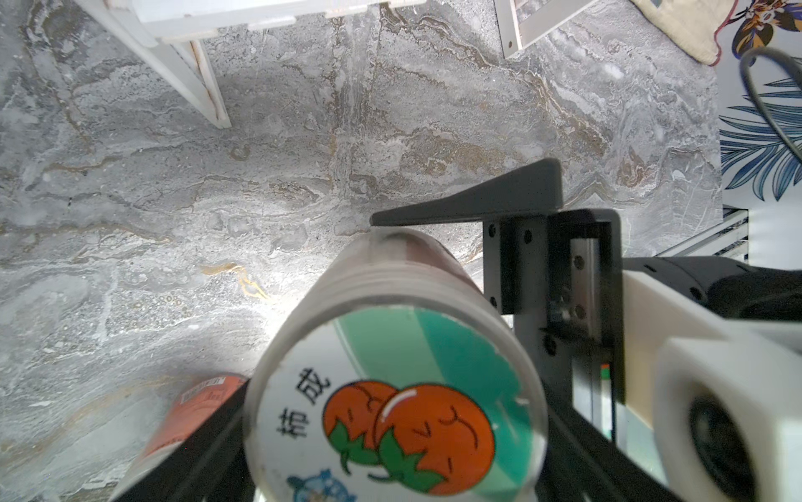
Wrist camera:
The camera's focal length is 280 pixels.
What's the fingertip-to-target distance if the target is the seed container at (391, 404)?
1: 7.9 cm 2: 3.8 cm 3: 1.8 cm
2
